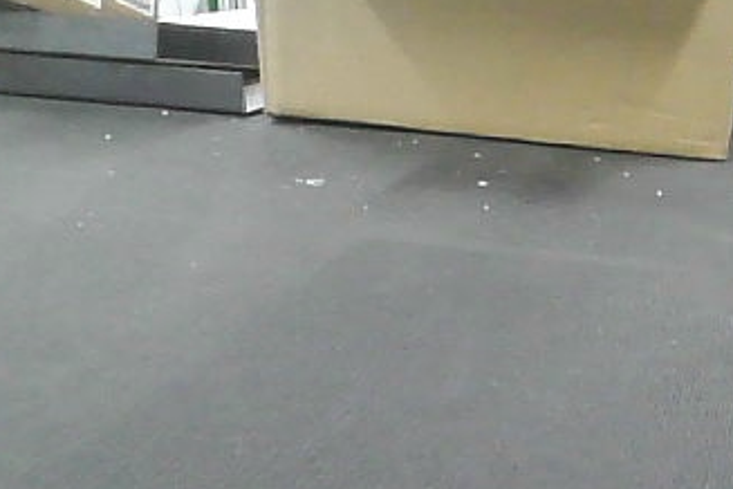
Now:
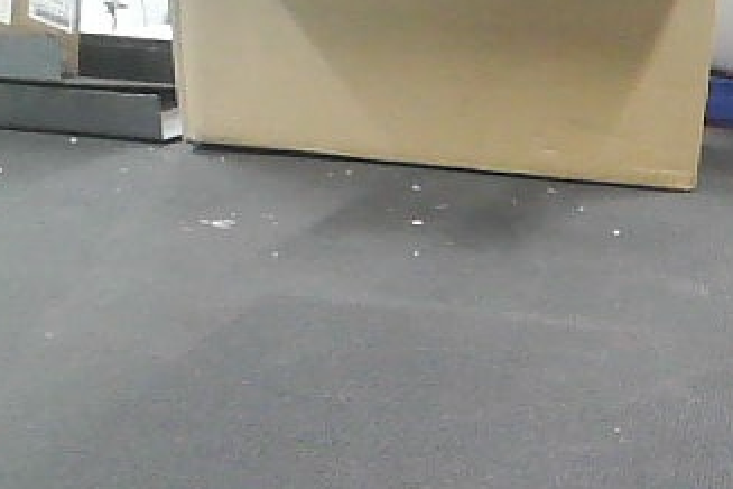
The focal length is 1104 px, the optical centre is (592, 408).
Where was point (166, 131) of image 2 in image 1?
[249, 105]
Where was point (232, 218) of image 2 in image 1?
[322, 178]
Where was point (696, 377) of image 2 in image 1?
out of view
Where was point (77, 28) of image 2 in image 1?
[156, 12]
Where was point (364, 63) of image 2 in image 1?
[429, 44]
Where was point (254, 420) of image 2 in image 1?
[374, 329]
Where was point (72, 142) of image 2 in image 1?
[164, 115]
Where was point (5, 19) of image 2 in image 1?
[96, 3]
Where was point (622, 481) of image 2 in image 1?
[680, 376]
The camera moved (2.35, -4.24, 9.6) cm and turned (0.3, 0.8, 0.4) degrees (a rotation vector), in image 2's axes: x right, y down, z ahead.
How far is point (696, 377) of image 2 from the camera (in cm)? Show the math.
Match in image 1: out of view, so can't triangulate
Depth ~ 55.3 cm
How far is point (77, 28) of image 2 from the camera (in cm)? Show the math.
Match in image 1: (156, 12)
Lens distortion: small
With the camera's turn undone = (156, 12) rotated by (-0.3, -0.8, -0.4) degrees = (136, 19)
Disparity in x = 136 - 77 = 59 px
Pixels from centre = 136 - 592 = -456 px
Depth = (focal length * move right - pixels from centre * move ahead) / disparity = (1104 * 2.35 - (-456) * 9.6) / 59 = (2594.4 - (-4377.6)) / 59 = 6972 / 59 = 118.2 cm
